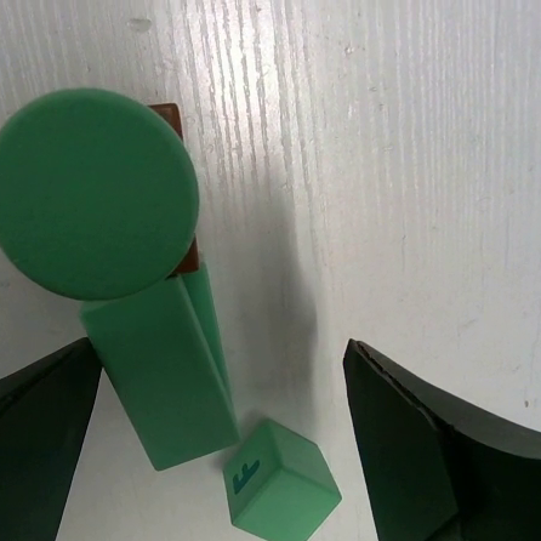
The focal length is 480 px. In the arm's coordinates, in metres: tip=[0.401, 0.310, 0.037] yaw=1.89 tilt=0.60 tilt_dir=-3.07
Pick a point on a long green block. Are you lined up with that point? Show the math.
Long green block: at (168, 381)
Going straight down, the gripper lands at: (221, 351)
Offset right in the picture ~ -0.017 m
Offset up in the picture ~ -0.006 m
Picture right, in the arm's axes = (cos(yaw), sin(yaw)) = (cos(1.89), sin(1.89)) = (-0.314, 0.949)
Picture up, in the arm's axes = (-sin(yaw), cos(yaw)) = (-0.949, -0.314)
Move = offset right * picture right + offset up * picture up = -0.017 * (-0.314, 0.949) + (-0.006) * (-0.949, -0.314) = (0.011, -0.014) m
New position = tip + move = (0.401, 0.310) + (0.011, -0.014) = (0.412, 0.296) m
Length of the move = sqrt(0.011**2 + (-0.014)**2) = 0.018 m
Lined up (within 0.02 m)? 0.018 < 0.02, so yes
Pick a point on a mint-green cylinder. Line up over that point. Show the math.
Mint-green cylinder: at (90, 192)
Going straight down, the gripper lands at: (221, 351)
Offset right in the picture ~ -0.025 m
Offset up in the picture ~ 0.055 m
Picture right, in the arm's axes = (cos(yaw), sin(yaw)) = (cos(1.89), sin(1.89)) = (-0.314, 0.949)
Picture up, in the arm's axes = (-sin(yaw), cos(yaw)) = (-0.949, -0.314)
Move = offset right * picture right + offset up * picture up = -0.025 * (-0.314, 0.949) + 0.055 * (-0.949, -0.314) = (-0.044, -0.041) m
New position = tip + move = (0.401, 0.310) + (-0.044, -0.041) = (0.357, 0.269) m
Length of the move = sqrt((-0.044)**2 + (-0.041)**2) = 0.060 m
Lined up already (within 0.02 m)? 0.060 >= 0.02, so no
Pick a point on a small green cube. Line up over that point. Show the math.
Small green cube: at (283, 483)
Going straight down, the gripper lands at: (221, 351)
Offset right in the picture ~ 0.021 m
Offset up in the picture ~ -0.049 m
Picture right, in the arm's axes = (cos(yaw), sin(yaw)) = (cos(1.89), sin(1.89)) = (-0.314, 0.949)
Picture up, in the arm's axes = (-sin(yaw), cos(yaw)) = (-0.949, -0.314)
Move = offset right * picture right + offset up * picture up = 0.021 * (-0.314, 0.949) + (-0.049) * (-0.949, -0.314) = (0.040, 0.035) m
New position = tip + move = (0.401, 0.310) + (0.040, 0.035) = (0.441, 0.345) m
Length of the move = sqrt(0.040**2 + 0.035**2) = 0.053 m
Lined up already (within 0.02 m)? 0.053 >= 0.02, so no
